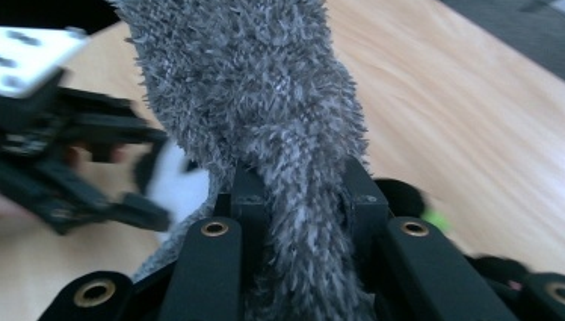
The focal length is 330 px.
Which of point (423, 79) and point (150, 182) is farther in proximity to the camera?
point (423, 79)

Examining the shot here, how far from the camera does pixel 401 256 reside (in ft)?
0.212

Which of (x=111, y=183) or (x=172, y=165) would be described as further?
(x=111, y=183)

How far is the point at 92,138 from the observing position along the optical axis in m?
0.225

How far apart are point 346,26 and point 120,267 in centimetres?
34.7

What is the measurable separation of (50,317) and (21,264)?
0.300 m

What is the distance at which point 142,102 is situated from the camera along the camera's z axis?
35.2cm

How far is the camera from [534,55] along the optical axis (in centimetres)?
118.6

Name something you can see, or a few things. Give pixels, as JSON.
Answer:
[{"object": "grey cloth", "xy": [266, 105]}]

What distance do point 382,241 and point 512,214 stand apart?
0.260 metres

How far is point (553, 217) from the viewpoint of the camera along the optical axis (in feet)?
0.886

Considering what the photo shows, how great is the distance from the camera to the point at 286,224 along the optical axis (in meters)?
0.078

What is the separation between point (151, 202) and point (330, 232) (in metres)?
0.161

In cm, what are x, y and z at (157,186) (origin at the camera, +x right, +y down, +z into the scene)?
(-8.4, 1.8, 21.7)

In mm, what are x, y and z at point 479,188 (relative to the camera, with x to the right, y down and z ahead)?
(167, 24, 284)

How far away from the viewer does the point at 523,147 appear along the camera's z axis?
0.301 meters

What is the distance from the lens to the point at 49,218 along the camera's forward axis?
0.582ft

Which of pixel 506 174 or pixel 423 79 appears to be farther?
pixel 423 79
